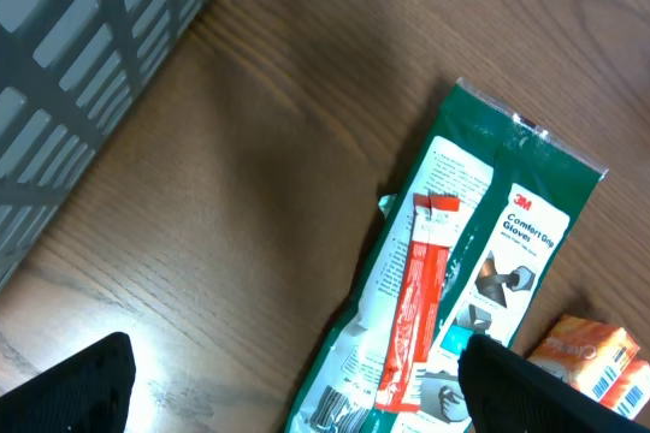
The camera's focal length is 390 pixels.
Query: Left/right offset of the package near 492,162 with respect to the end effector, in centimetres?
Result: 14.0cm to the right.
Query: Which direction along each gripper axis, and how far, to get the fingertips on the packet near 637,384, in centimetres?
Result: 25.4cm to the right, 16.5cm down, 13.2cm forward.
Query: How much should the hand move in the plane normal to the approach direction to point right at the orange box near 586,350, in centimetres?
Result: 22.0cm to the right, 14.5cm down.
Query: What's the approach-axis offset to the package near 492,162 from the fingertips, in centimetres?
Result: ~19.3cm.
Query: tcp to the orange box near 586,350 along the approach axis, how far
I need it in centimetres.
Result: ~14.6cm.
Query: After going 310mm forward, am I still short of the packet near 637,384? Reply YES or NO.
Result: NO.
